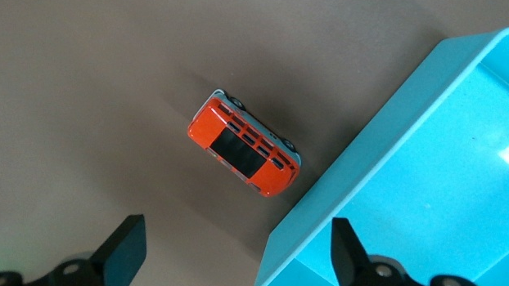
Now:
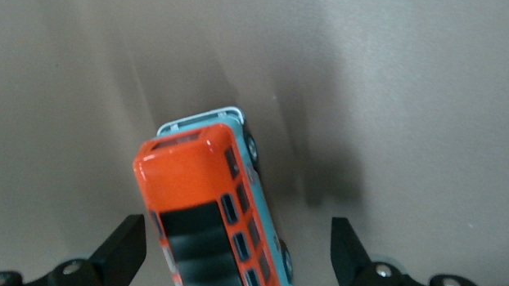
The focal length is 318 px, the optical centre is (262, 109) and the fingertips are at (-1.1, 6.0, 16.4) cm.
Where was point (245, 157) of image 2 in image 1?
[232, 106]
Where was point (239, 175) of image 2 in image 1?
[231, 113]
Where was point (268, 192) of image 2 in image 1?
[257, 117]
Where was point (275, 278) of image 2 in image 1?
[277, 148]
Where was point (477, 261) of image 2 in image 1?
[371, 89]
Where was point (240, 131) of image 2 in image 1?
[224, 97]
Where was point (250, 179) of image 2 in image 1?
[240, 113]
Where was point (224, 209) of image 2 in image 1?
[231, 127]
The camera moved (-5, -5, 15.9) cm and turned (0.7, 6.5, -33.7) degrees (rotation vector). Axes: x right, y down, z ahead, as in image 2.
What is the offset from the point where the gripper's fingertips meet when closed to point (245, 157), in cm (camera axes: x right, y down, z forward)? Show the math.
In image 1: (232, 106)
Lens distortion: small
Without the rotation = (232, 106) rotated by (-0.7, -6.5, 33.7) degrees = (203, 83)
Shift in y = 83 − 157 = -74 px
Pixels from centre = 83 − 109 = -26 px
Depth = (focal length × move down − pixels from centre × move ahead) / shift = (318 × (-5) − (-26) × 15.9) / (-74) = (-1590 − (-413.4)) / (-74) = -1176.6 / (-74) = 15.9 cm
Right of the camera = (x − centre x) × depth / focal length = (245 − 262) × 15.9 / 318 = -0.9 cm
Down from the camera = (y − centre y) × depth / focal length = (157 − 109) × 15.9 / 318 = 2.4 cm
From the fingertips = (right, down, depth) − fingertips = (-0.9, 2.4, 15.9) − (-1.1, 6.0, 16.4) = (0.2, -3.6, -0.5) cm
Between the fingers? no
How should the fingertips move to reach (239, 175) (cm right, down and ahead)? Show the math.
In image 1: (231, 113)
Lens distortion: small
Without the rotation = (231, 113) rotated by (-0.7, -6.5, 33.7) degrees = (198, 88)
Shift in y = 88 − 175 = -87 px
Pixels from centre = 88 − 109 = -21 px
Depth = (focal length × move down − pixels from centre × move ahead) / shift = (318 × (-5) − (-21) × 15.9) / (-87) = (-1590 − (-333.9)) / (-87) = -1256.1 / (-87) = 14.4 cm
Right of the camera = (x − centre x) × depth / focal length = (239 − 262) × 14.4 / 318 = -1.0 cm
Down from the camera = (y − centre y) × depth / focal length = (175 − 109) × 14.4 / 318 = 3.0 cm
From the fingertips = (right, down, depth) − fingertips = (-1.0, 3.0, 14.4) − (-1.1, 6.0, 16.4) = (0.1, -3.0, -2.0) cm
Between the fingers? no
